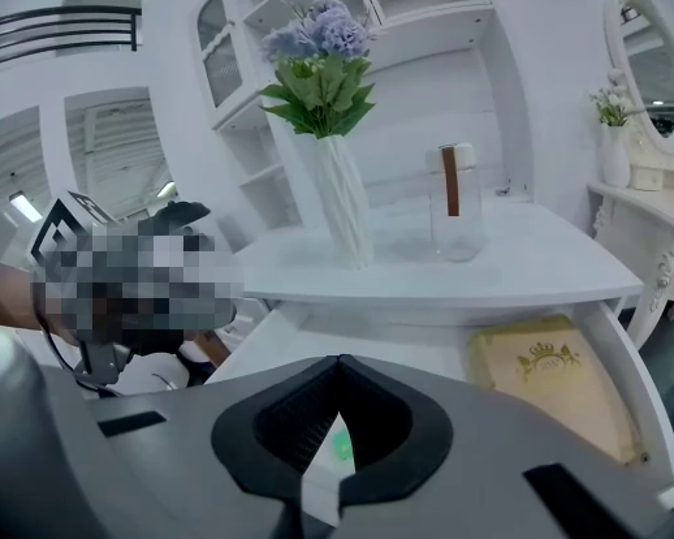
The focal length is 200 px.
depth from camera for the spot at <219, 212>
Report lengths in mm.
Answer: Around 1193 mm.
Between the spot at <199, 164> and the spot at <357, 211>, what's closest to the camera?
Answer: The spot at <357, 211> is closer to the camera.
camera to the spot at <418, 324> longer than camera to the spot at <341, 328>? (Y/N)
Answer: N
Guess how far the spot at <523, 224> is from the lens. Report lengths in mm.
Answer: About 286 mm.
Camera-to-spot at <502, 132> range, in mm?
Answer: Roughly 429 mm from the viewpoint.
